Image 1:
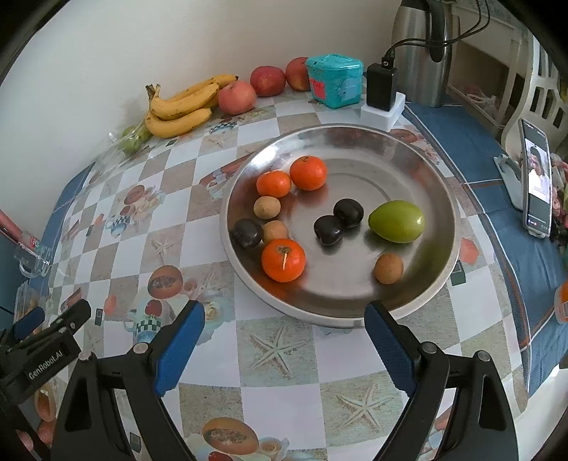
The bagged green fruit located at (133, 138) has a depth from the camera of 361 mm.
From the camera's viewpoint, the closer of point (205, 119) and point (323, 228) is point (323, 228).
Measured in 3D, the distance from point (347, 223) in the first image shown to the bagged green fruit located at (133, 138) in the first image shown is 480 mm.
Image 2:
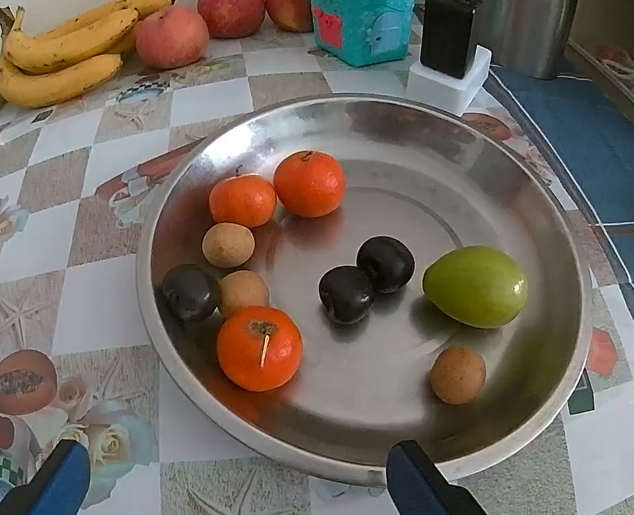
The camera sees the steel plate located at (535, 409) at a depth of 143 mm.
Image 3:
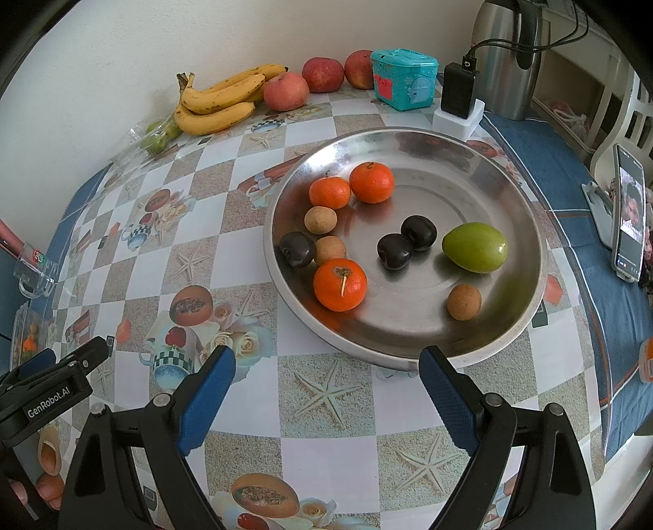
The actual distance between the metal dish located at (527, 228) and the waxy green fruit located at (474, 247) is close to 69 mm.
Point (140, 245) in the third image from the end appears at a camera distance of 252 mm.
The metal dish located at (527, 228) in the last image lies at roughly 161 mm from the camera.
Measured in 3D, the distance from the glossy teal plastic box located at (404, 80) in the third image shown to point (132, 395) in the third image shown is 491 mm.
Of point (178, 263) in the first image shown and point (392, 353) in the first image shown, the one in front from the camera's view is point (392, 353) in the first image shown.
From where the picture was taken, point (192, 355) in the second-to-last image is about 162 mm away.
